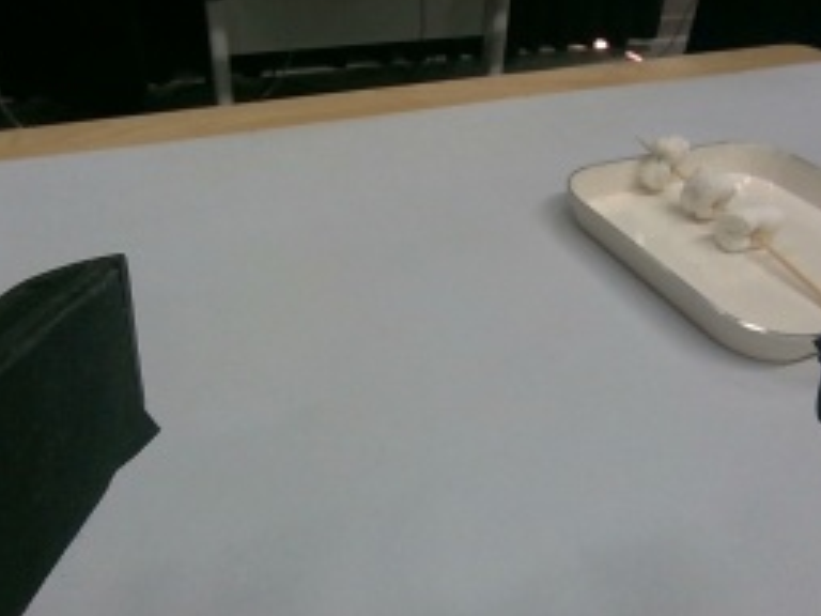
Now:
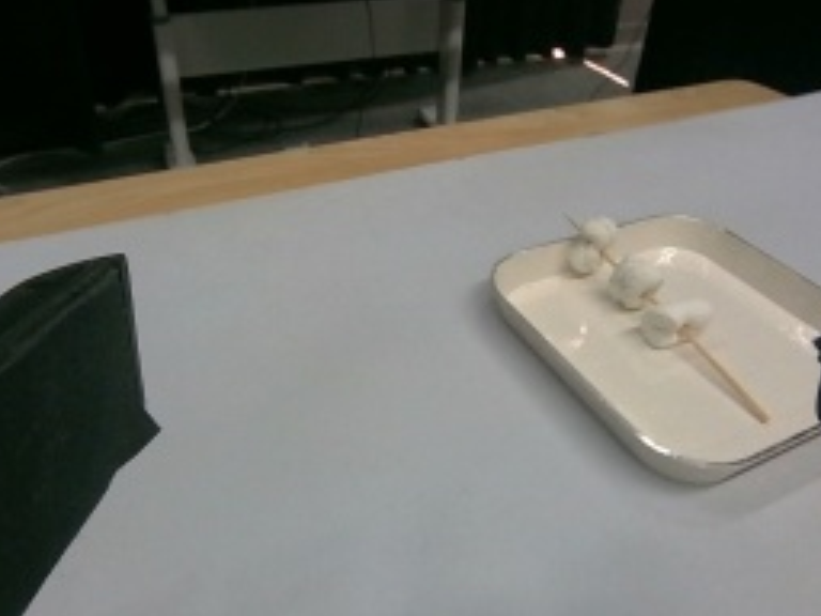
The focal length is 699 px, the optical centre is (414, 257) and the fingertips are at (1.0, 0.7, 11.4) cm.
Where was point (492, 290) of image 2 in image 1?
[567, 198]
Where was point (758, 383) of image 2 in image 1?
out of view
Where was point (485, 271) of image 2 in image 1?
[558, 185]
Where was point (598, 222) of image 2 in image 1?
[669, 140]
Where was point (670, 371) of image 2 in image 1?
[743, 273]
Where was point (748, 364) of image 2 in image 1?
[820, 268]
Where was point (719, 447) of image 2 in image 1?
[796, 333]
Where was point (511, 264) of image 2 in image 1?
[586, 174]
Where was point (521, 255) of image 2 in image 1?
[594, 168]
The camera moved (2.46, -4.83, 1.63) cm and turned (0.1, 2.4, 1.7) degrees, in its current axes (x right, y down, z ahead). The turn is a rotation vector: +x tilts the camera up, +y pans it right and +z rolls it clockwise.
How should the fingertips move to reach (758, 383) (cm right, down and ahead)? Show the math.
Match in image 1: out of view, so can't triangulate
Depth ≈ 30.8 cm
Right of the camera ≈ 15.3 cm
Down from the camera ≈ 5.6 cm
From the fingertips = (right, down, depth) - fingertips = (15.3, 5.6, 30.8) - (1.0, 0.7, 11.4) = (14.3, 4.9, 19.4) cm
Is that point where the fingertips would close? no
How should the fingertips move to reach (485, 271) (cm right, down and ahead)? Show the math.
Match in image 1: (558, 185)
Lens distortion: small
With the camera's turn undone = (558, 185) rotated by (-0.1, -2.4, -1.7) degrees = (526, 183)
Disparity in y = 183 - 271 = -88 px
Pixels from centre = 183 - 257 = -74 px
Depth = (focal length · move down - pixels from centre · move ahead) / disparity = (699 · (-4.83) - (-74) · 1.63) / (-88) = (-3376.17 - (-120.62)) / (-88) = -3255.55 / (-88) = 37.0 cm
Right of the camera = (x - centre x) · depth / focal length = (485 - 414) · 37.0 / 699 = 3.8 cm
Down from the camera = (y - centre y) · depth / focal length = (271 - 257) · 37.0 / 699 = 0.7 cm
From the fingertips = (right, down, depth) - fingertips = (3.8, 0.7, 37.0) - (1.0, 0.7, 11.4) = (2.8, 0.0, 25.6) cm
Is that point where the fingertips would close? no
